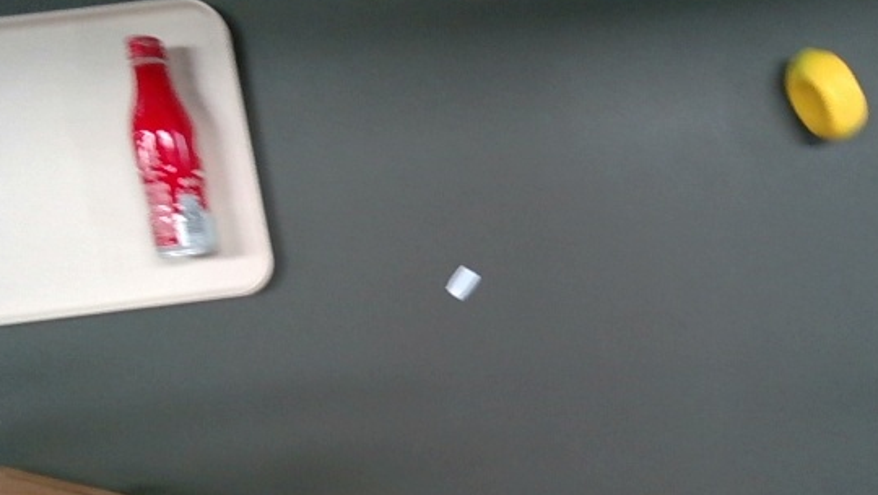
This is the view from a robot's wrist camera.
To centre the coke bottle at pixel (x=163, y=134) in the shot, which way should the camera pan, left or right?
A. left B. right

A

Is the horizontal gap from the coke bottle at pixel (x=163, y=134) to the left edge bigger than half the image width?
A. yes B. no

B

